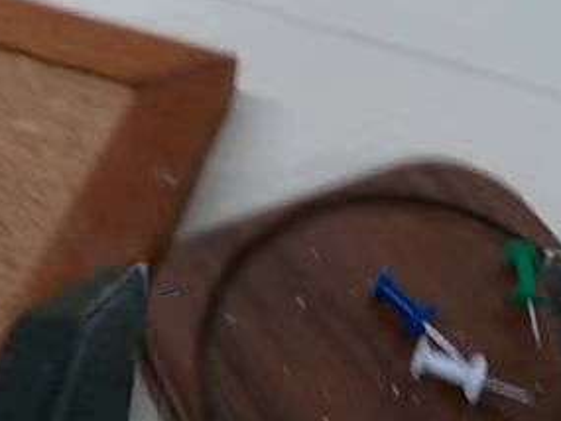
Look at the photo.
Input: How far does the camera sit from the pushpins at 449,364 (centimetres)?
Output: about 15.0 centimetres
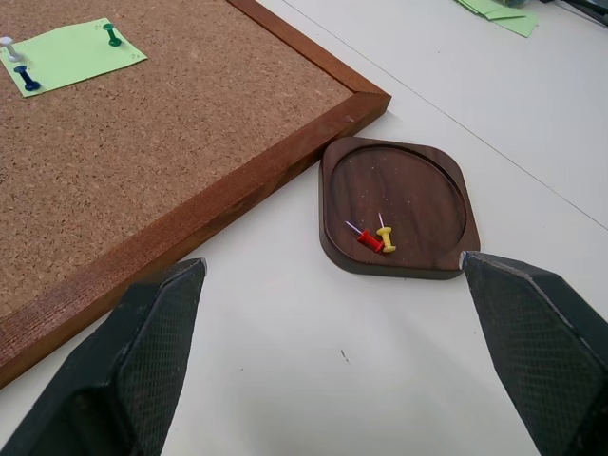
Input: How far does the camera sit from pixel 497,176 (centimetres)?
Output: about 25.5 centimetres
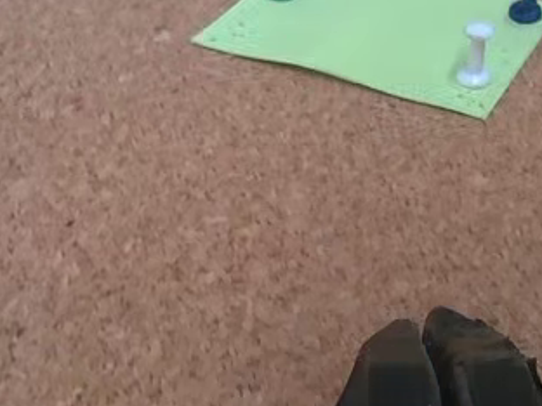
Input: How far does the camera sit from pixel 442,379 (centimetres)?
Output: about 7.6 centimetres
